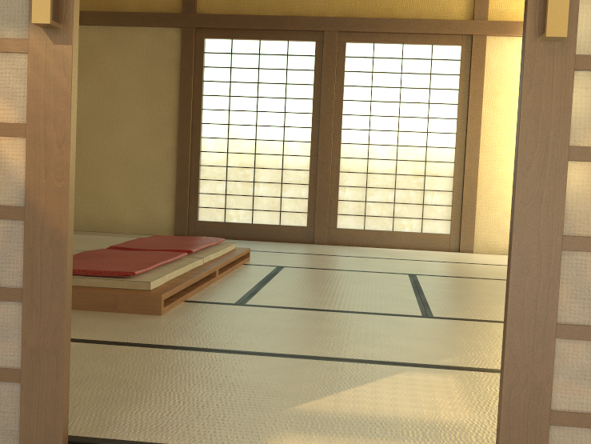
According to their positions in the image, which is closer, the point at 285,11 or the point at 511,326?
the point at 511,326

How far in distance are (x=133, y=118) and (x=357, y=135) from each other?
2.42 meters

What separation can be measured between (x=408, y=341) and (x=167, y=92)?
207 inches

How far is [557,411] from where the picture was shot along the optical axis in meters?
1.45

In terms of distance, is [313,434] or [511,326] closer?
[511,326]

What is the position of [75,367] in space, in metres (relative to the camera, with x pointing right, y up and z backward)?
(-0.76, -0.50, -2.46)

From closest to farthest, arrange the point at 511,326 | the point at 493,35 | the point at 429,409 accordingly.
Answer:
the point at 511,326
the point at 429,409
the point at 493,35

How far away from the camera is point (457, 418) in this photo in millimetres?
2110

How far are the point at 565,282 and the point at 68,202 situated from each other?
1054 mm

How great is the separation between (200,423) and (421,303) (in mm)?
2340

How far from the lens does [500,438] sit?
146 centimetres

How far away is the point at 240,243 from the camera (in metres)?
7.15

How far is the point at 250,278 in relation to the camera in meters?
4.76

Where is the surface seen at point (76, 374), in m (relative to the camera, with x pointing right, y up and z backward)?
(-0.73, -0.51, -2.38)

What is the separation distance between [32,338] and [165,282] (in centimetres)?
223

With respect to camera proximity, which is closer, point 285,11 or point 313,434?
point 313,434

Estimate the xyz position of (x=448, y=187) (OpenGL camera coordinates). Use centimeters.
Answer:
(159, 36, -736)

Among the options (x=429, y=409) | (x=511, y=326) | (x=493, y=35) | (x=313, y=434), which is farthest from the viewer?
(x=493, y=35)

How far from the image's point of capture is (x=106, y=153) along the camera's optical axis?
7744 millimetres

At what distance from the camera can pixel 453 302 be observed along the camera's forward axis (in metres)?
4.19

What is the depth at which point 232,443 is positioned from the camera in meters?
1.83

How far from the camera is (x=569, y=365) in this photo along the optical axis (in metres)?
1.44

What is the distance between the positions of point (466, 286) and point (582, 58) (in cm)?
357
